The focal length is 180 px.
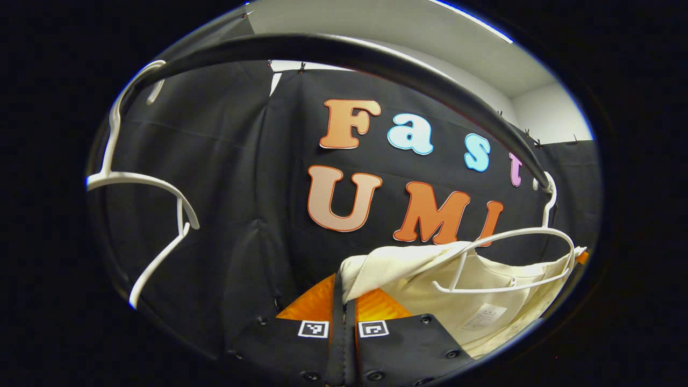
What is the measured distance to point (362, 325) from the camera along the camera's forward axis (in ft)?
0.21

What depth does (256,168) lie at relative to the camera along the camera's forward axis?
2.651ft

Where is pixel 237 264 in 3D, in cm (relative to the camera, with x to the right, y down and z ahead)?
(-52.5, 38.2, 66.1)

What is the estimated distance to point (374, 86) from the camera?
809 mm

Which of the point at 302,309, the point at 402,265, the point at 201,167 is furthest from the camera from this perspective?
the point at 201,167

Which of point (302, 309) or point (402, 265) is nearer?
point (302, 309)

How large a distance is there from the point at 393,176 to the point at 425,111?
500 millimetres

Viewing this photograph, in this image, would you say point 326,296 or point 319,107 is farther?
point 319,107

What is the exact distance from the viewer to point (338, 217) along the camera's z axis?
838 mm

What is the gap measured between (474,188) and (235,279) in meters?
1.38

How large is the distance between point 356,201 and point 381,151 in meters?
0.30

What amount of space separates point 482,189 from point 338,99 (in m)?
1.01

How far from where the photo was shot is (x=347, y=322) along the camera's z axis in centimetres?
6.3

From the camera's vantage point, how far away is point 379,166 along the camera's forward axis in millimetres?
796

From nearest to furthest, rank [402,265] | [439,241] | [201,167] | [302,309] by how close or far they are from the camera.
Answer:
[302,309] → [402,265] → [201,167] → [439,241]

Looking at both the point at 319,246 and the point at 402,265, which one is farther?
the point at 319,246

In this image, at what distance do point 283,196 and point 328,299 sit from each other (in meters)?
0.87

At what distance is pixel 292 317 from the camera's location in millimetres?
64

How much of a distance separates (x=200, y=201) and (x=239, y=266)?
1.392 feet

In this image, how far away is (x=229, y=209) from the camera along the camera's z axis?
648 mm

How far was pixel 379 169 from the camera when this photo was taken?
796 millimetres

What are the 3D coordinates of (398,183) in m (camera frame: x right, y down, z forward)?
(0.259, -0.068, 0.787)

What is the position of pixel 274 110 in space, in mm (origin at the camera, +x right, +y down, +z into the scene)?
(-404, -559, 821)
